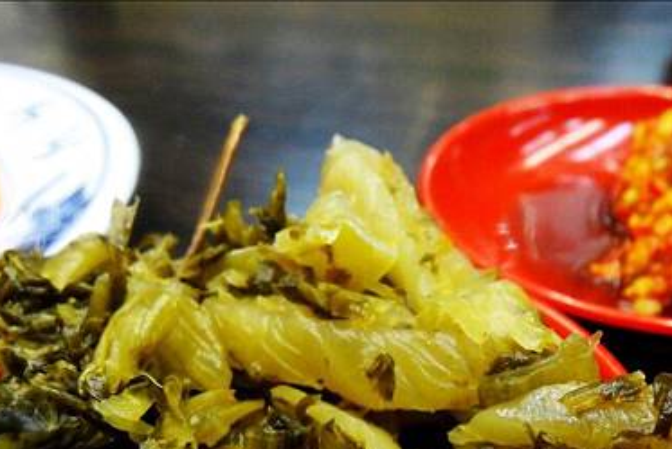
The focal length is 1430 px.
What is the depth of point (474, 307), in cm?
19.7
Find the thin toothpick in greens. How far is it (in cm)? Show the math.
Position in the image: (217, 183)
Opposite edges: (184, 262), (242, 114)
Apparent span = sqrt((242 - 184)^2 + (262 - 114)^2) = 159 px
Actual span: about 2.5 cm
Distance from the camera = focal length * actual span / apparent span = 1430 * 2.5 / 159 = 22.5 cm
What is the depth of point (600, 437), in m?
0.18
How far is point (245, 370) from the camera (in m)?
0.19
